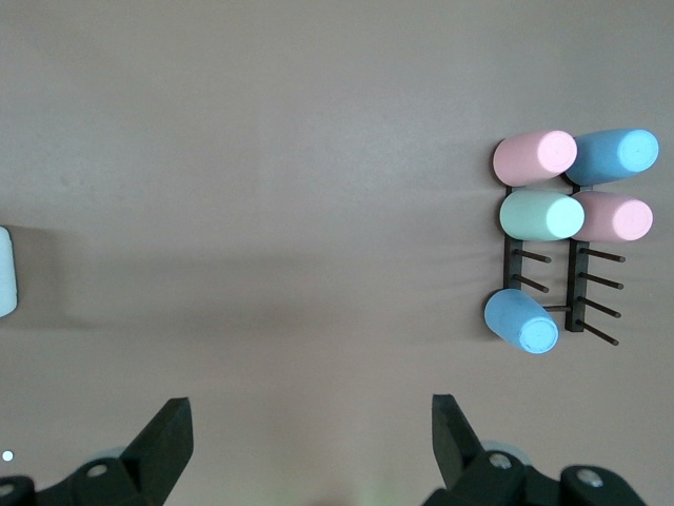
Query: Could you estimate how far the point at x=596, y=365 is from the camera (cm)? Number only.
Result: 67.6
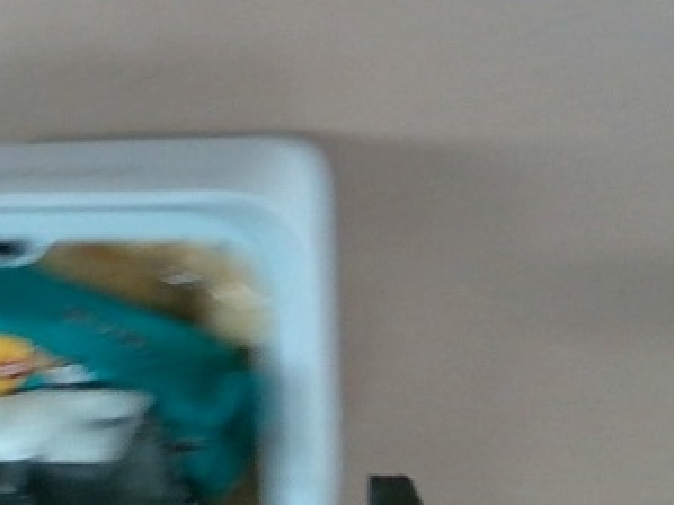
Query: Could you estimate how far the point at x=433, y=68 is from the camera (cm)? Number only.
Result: 30.0
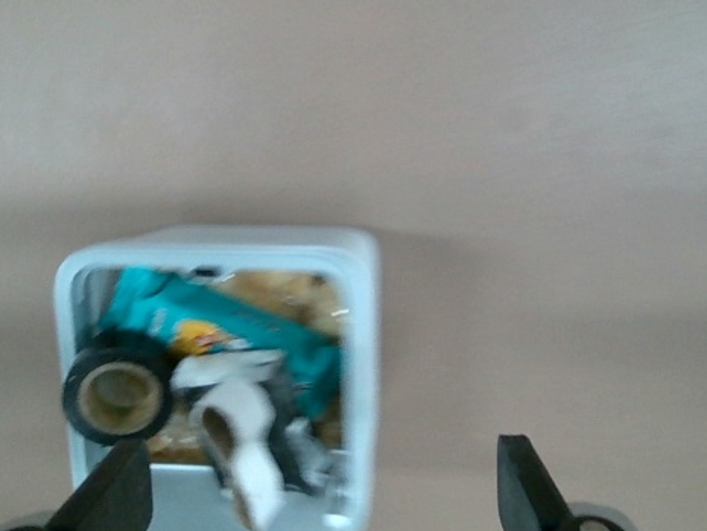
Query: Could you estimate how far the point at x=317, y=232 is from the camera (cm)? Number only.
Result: 35.5
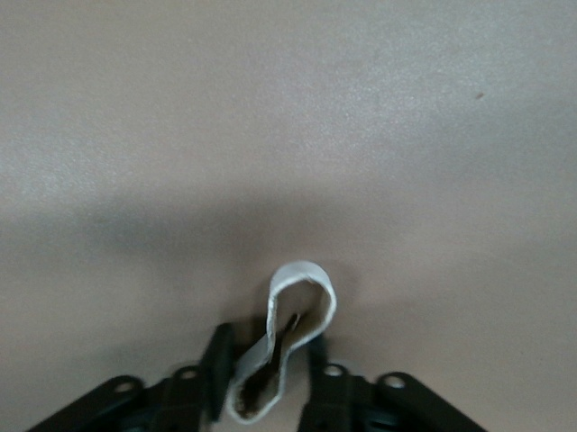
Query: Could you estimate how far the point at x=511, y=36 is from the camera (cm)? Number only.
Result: 13.0
